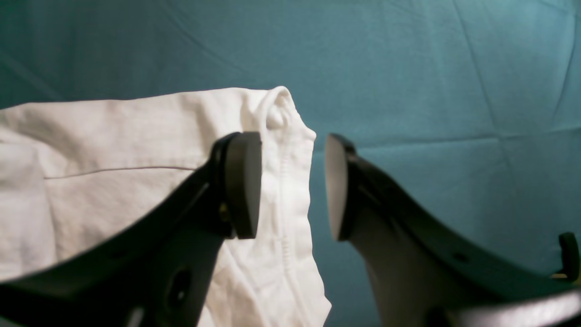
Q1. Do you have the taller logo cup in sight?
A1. No.

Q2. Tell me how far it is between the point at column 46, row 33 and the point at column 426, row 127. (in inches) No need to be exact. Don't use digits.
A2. Sixteen inches.

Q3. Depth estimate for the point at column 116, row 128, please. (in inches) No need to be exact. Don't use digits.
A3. Eight inches.

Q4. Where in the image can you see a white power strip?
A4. No white power strip in view.

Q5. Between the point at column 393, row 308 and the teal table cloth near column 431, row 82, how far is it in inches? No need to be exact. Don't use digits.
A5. Twelve inches.

